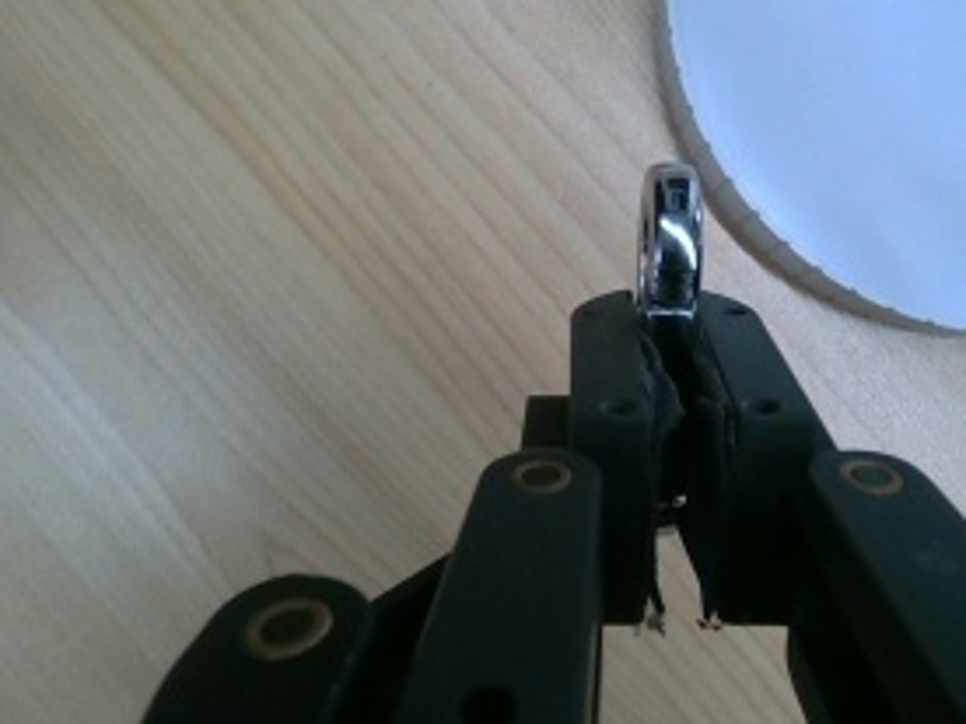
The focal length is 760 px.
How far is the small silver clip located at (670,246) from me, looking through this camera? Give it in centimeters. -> 9.7 centimeters
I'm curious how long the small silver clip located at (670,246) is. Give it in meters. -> 0.020 meters
